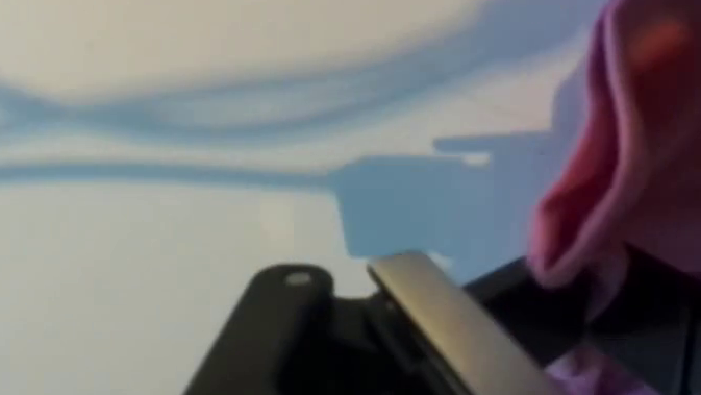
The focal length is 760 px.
Looking through the camera, pixel 375,20 is about 143 mm away.
Between pixel 158,50 and pixel 267,345, the more distant from the lens is pixel 158,50.
Pixel 59,335 appears at a camera distance of 225 mm.
